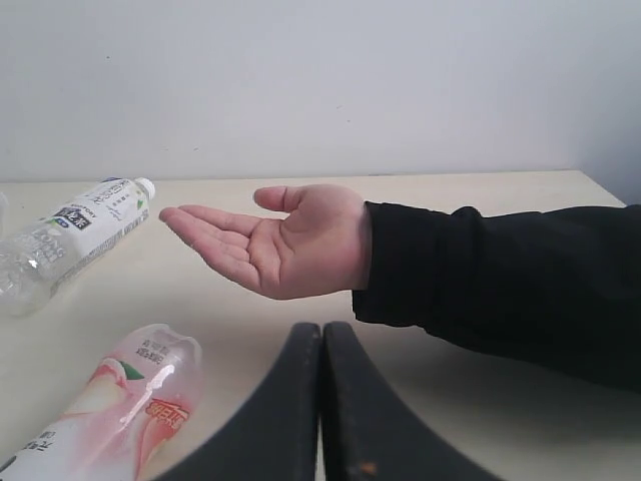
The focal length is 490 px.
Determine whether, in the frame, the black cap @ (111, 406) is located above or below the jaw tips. Below.
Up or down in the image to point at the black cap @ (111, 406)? Down.
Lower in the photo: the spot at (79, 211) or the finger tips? The finger tips.
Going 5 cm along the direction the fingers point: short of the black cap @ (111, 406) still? Yes.
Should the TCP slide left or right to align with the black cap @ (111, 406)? Left.
